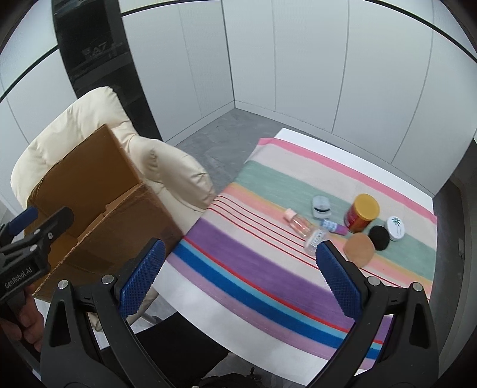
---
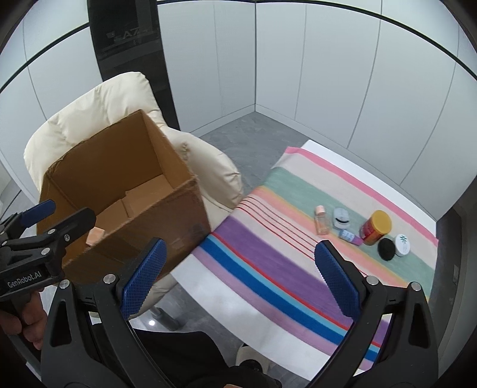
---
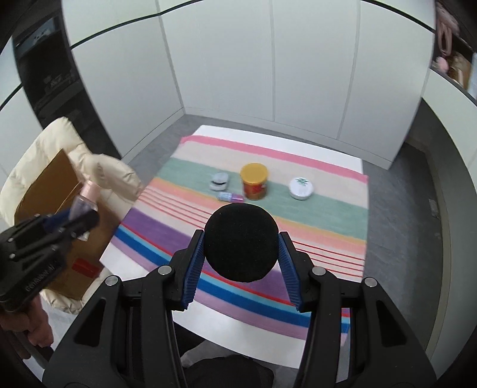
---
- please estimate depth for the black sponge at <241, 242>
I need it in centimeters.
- 11.5 cm
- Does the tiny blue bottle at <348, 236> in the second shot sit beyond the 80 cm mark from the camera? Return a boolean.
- false
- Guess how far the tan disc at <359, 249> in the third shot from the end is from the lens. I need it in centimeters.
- 27.4 cm
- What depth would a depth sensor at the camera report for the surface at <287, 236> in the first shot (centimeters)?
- 32.5 cm
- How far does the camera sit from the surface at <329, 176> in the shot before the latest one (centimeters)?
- 45.1 cm
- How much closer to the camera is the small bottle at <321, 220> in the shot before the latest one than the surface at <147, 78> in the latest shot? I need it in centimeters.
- 75.1 cm
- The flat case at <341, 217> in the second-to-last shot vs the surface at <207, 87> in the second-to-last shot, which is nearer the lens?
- the flat case at <341, 217> in the second-to-last shot
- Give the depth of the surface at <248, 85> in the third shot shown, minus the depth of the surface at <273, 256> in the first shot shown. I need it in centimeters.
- 80.6 cm
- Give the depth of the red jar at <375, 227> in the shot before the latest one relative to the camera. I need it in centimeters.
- 28.3 cm
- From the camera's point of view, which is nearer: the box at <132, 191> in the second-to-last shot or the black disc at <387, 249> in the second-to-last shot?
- the black disc
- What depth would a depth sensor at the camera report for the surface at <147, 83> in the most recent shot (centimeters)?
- 112.6 cm
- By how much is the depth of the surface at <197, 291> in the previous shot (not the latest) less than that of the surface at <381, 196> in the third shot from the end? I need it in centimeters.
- 6.4 cm
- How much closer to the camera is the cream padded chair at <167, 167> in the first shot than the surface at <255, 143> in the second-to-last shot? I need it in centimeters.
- 88.6 cm
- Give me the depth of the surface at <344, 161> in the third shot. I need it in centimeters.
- 45.5 cm
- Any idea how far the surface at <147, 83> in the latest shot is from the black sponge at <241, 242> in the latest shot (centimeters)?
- 150.2 cm
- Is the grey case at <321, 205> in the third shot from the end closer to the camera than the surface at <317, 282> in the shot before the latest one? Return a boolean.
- false
